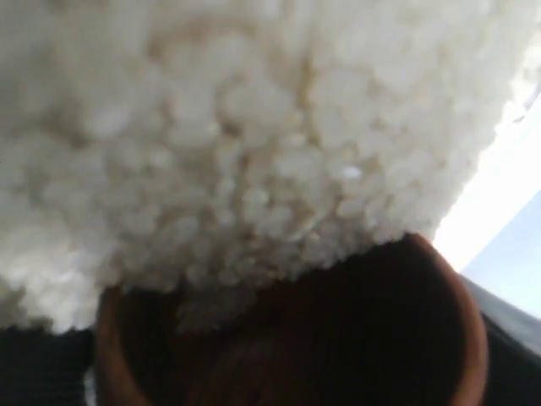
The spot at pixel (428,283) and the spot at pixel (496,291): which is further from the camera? spot at pixel (496,291)
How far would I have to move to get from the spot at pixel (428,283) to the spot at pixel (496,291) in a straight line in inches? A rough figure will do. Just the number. 13
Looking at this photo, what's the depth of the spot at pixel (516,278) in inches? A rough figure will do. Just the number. 14
